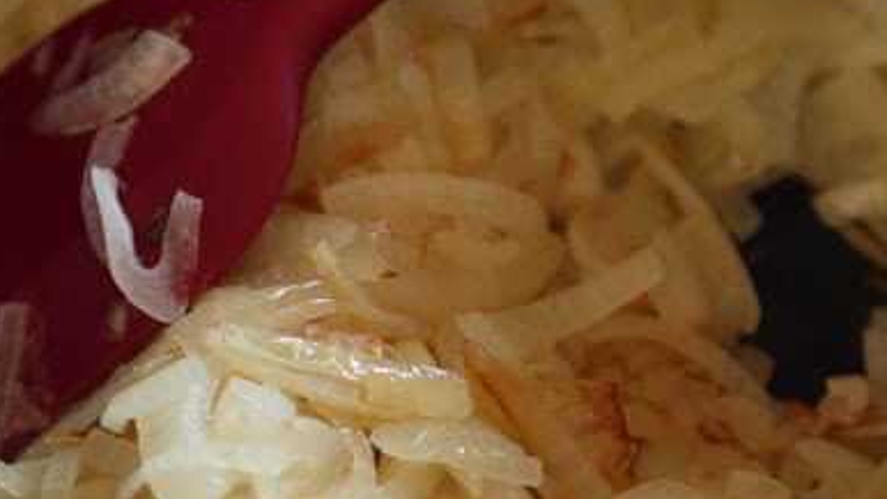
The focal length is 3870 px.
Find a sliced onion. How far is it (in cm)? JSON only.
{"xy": [113, 86], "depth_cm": 62.5}
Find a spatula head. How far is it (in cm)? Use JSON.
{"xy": [40, 231], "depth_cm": 61.5}
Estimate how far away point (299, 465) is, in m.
0.565
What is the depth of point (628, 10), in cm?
65.6
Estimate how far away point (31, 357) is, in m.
0.605
